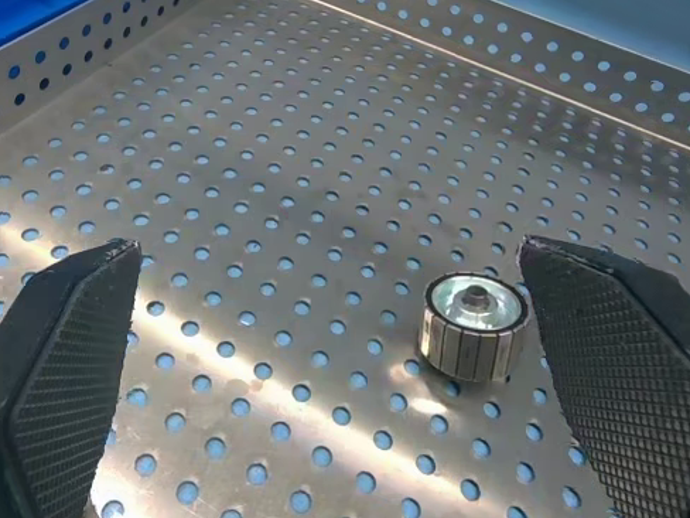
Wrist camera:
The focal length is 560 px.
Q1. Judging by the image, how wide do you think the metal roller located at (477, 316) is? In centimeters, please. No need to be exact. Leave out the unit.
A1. 4

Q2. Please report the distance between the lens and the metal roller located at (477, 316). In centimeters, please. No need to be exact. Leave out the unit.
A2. 21

